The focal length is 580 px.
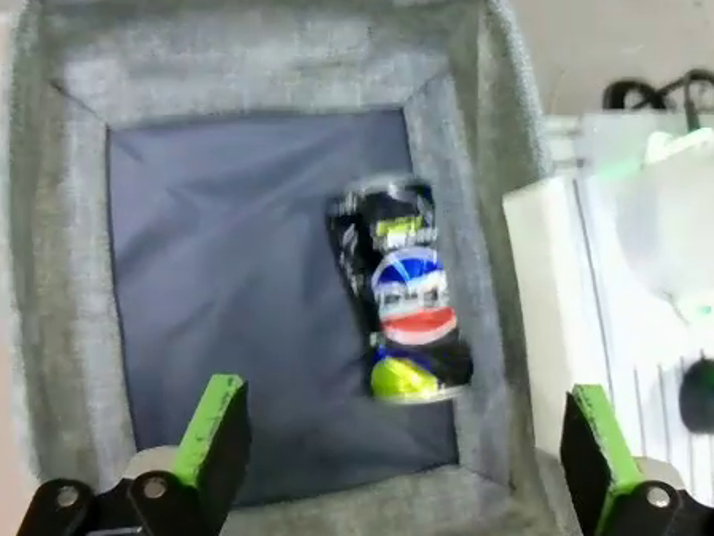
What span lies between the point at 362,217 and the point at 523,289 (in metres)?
0.081

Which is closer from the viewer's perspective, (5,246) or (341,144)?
(5,246)

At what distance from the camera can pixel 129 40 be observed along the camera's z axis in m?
0.253

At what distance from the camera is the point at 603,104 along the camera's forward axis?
1.248m

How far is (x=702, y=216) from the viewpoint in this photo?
39.4cm

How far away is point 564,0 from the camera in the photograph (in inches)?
50.31

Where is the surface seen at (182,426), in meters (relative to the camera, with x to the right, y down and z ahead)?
(-0.085, 0.078, 0.267)

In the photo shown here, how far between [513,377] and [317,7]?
0.679 ft

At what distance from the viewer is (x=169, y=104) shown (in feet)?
0.927

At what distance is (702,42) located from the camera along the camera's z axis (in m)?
1.351

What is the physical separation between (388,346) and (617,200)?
33.5 centimetres

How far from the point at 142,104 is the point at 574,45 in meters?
1.255

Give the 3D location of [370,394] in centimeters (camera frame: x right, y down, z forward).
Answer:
(0.7, 6.4, 28.7)

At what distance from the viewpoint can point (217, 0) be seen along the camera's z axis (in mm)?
239

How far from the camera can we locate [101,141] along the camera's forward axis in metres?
0.272

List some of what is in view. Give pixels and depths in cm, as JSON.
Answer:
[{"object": "basket", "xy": [54, 179], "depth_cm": 24.2}]

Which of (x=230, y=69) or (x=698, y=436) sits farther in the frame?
(x=698, y=436)

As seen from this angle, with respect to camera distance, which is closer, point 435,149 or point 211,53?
point 211,53
